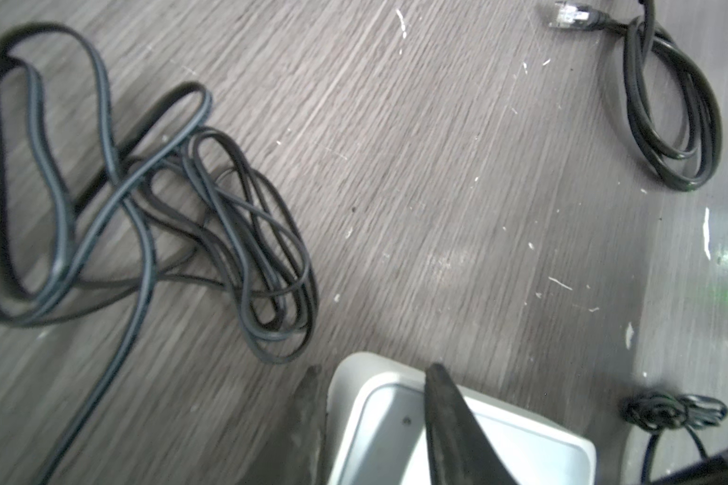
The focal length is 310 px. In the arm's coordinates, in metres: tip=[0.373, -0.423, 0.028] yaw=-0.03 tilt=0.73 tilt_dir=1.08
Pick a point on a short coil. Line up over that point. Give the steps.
Short coil: pixel (680, 183)
Going straight down, the gripper lands at: (370, 388)
Gap right in the image ≈ 0.214 m
Gap up in the image ≈ 0.080 m
Image right, in the arm's axes = (cos(yaw), sin(yaw)) = (cos(-0.03), sin(-0.03)) = (1.000, -0.030)
Image up, in the arm's axes = (-sin(yaw), cos(yaw)) = (0.030, 1.000)
Move = gap right × image right + gap up × image up = 0.214 × (1.000, -0.030) + 0.080 × (0.030, 1.000) = (0.216, 0.074) m
Target = tip + move = (0.373, -0.423) + (0.216, 0.074) = (0.589, -0.349) m
Length of the move = √(0.216² + 0.074²) = 0.228 m
Lined up before the move (within 0.02 m)? 0.228 ≥ 0.02, so no
